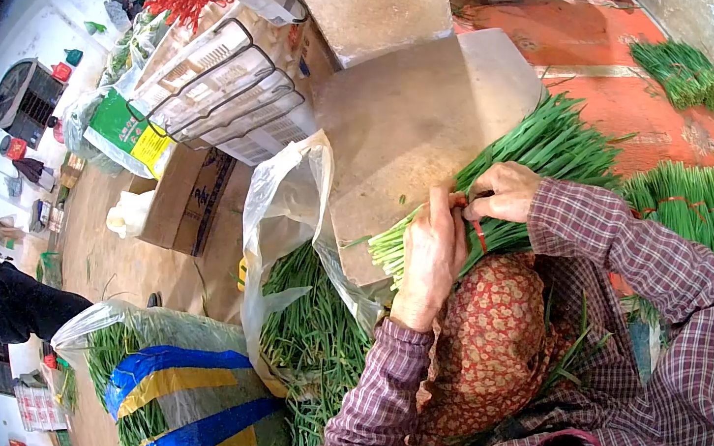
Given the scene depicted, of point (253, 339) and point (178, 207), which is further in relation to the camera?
point (178, 207)

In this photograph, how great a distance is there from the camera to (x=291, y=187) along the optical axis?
58.9cm

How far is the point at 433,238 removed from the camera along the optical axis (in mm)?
291

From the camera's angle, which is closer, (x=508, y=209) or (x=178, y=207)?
(x=508, y=209)

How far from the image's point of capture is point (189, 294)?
1.11 metres

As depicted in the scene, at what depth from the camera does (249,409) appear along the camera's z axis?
0.59 meters

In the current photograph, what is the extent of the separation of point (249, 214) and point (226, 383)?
1.370 feet

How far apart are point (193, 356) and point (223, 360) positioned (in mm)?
100

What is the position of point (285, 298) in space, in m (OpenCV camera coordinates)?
(-0.180, 0.182, 0.717)

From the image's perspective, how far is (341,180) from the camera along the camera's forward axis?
0.51 metres

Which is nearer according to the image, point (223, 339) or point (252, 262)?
point (252, 262)

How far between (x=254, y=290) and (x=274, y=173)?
0.31m

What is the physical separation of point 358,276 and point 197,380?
436 millimetres

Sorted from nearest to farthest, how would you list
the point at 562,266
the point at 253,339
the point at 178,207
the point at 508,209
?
the point at 508,209, the point at 562,266, the point at 253,339, the point at 178,207

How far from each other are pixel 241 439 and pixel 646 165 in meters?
1.32

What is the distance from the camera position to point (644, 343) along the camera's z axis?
0.49 meters

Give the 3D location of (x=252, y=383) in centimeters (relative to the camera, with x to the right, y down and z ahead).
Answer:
(-29.0, 40.6, 67.5)

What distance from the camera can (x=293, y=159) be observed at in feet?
1.29

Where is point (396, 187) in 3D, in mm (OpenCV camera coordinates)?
(61, -55, 466)

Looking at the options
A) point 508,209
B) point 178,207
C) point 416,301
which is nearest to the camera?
point 508,209

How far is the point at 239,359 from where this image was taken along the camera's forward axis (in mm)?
691

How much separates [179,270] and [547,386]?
1.38m

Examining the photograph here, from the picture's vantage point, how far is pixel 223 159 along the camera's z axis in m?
1.16
